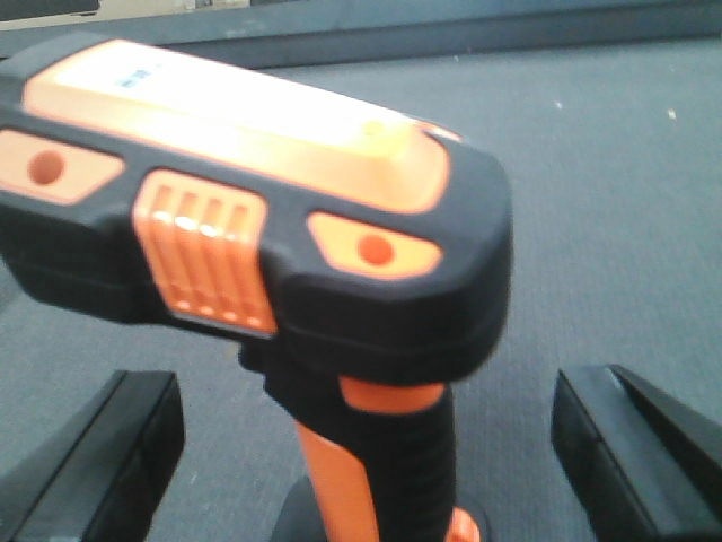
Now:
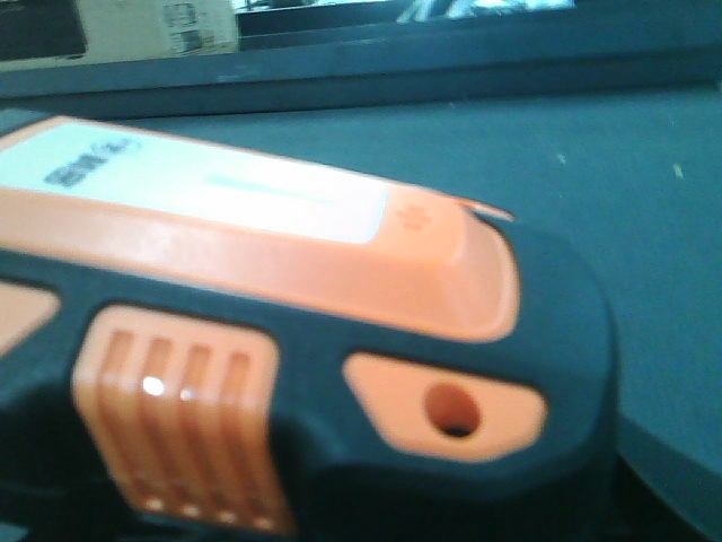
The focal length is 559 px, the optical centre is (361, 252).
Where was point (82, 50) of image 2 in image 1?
[96, 7]
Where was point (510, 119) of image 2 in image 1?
[512, 69]
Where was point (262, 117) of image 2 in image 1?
[269, 71]
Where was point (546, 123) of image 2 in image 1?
[547, 73]
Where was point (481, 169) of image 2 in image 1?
[479, 116]
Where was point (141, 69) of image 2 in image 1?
[153, 25]
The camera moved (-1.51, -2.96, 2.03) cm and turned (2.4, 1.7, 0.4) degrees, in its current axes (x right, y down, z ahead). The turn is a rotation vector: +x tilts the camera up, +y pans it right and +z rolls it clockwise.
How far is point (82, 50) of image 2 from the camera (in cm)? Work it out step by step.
Match in image 1: (96, 7)
Lens distortion: small
Without the rotation = (96, 7) rotated by (-2.4, -1.7, -0.4) degrees = (79, 33)
Parallax in y = 33 - 50 = -17 px
Pixels from centre = 33 - 252 = -219 px
Depth = (focal length * move down - pixels from centre * move ahead) / parallax = (559 * (-2.96) - (-219) * 2.03) / (-17) = (-1654.64 - (-444.57)) / (-17) = -1210.07 / (-17) = 71.2 cm
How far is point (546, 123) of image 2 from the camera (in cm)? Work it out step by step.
Match in image 1: (547, 73)
Lens distortion: small
Without the rotation = (547, 73) rotated by (-2.4, -1.7, -0.4) degrees = (525, 99)
Parallax in y = 99 - 123 = -24 px
Pixels from centre = 99 - 252 = -153 px
Depth = (focal length * move down - pixels from centre * move ahead) / parallax = (559 * (-2.96) - (-153) * 2.03) / (-24) = (-1654.64 - (-310.59)) / (-24) = -1344.05 / (-24) = 56.0 cm
